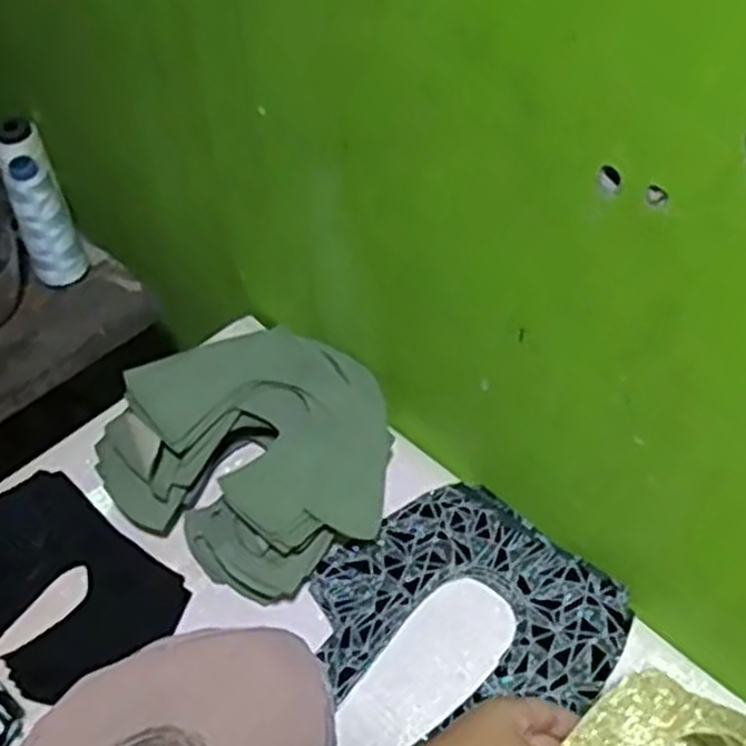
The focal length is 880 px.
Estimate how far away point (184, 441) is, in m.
0.594
